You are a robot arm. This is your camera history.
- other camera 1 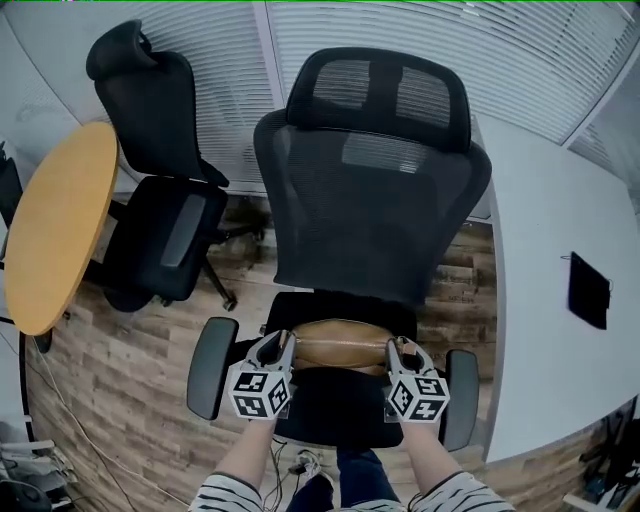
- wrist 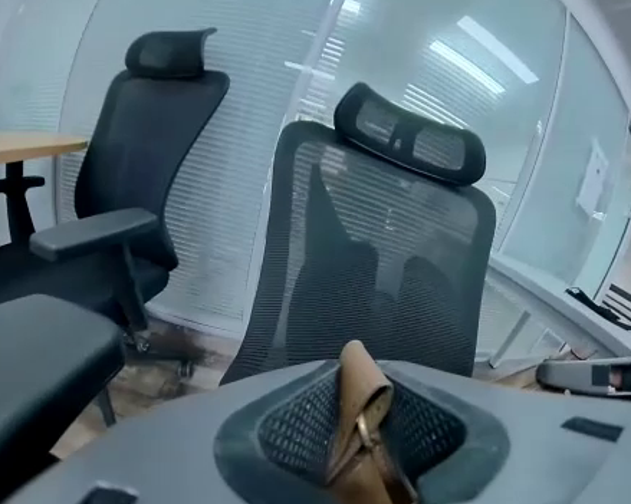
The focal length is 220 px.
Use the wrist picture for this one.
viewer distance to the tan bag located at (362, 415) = 86 millimetres
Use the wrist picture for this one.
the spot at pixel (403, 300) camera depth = 358 millimetres
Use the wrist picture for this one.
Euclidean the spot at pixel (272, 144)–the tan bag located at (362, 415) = 768 millimetres
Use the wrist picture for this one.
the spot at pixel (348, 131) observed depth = 401 millimetres
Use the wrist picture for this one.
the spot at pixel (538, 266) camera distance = 887 millimetres
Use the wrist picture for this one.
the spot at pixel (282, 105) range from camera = 647 millimetres
